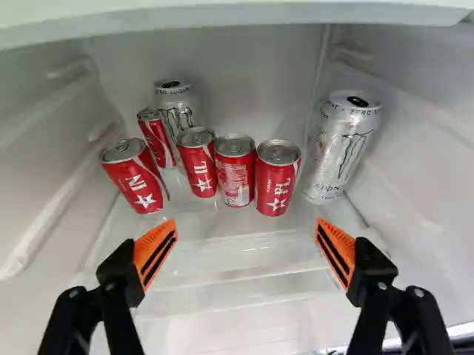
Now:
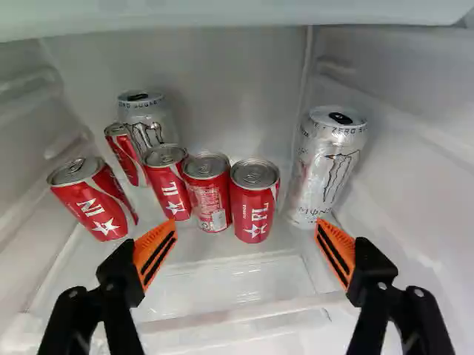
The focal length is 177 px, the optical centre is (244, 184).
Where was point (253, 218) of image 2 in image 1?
[276, 192]
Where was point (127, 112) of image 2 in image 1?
[162, 98]
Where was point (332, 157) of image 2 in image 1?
[348, 136]
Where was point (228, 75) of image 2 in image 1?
[249, 62]
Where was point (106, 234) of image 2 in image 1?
[146, 206]
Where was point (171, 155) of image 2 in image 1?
[200, 137]
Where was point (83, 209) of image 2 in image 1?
[130, 183]
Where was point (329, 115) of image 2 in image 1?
[347, 98]
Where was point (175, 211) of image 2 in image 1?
[203, 188]
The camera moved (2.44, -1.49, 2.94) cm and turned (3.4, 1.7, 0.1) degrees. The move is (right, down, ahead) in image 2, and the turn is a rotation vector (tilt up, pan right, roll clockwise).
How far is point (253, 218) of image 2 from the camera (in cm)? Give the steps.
Match in image 1: (276, 192)
Lens distortion: small
Without the rotation = (276, 192) rotated by (-3.4, -1.7, -0.1) degrees = (271, 202)
Parallax in x = 271 - 253 = 18 px
Pixels from centre = 271 - 244 = 27 px
Depth = (focal length × move right - pixels from centre × move ahead) / parallax = (177 × 2.44 - 27 × 2.94) / 18 = (431.88 - 79.38) / 18 = 352.5 / 18 = 19.6 cm
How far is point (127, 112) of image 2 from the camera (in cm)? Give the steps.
Match in image 1: (162, 98)
Lens distortion: small
Without the rotation = (162, 98) rotated by (-3.4, -1.7, -0.1) degrees = (158, 110)
Parallax in x = 158 - 127 = 31 px
Pixels from centre = 158 - 244 = -86 px
Depth = (focal length × move right - pixels from centre × move ahead) / parallax = (177 × 2.44 - (-86) × 2.94) / 31 = (431.88 - (-252.84)) / 31 = 684.72 / 31 = 22.1 cm
